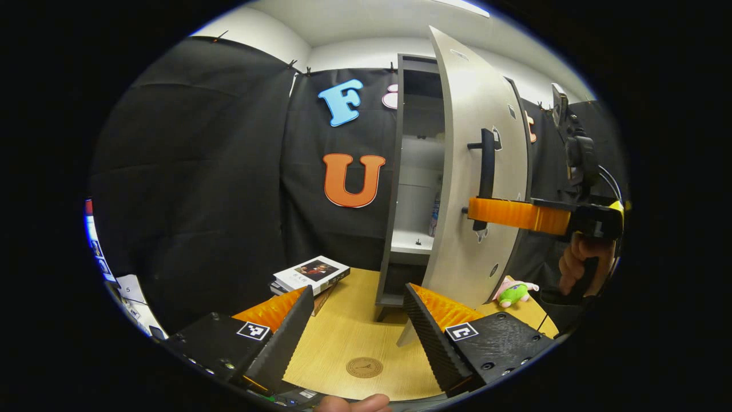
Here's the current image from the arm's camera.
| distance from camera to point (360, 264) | 92.6 cm |
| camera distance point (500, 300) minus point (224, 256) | -15.5 cm |
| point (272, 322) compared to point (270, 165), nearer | Point (272, 322) |
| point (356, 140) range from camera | 85.4 cm |
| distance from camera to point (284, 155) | 89.0 cm |
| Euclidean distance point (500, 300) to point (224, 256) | 119.5 cm |
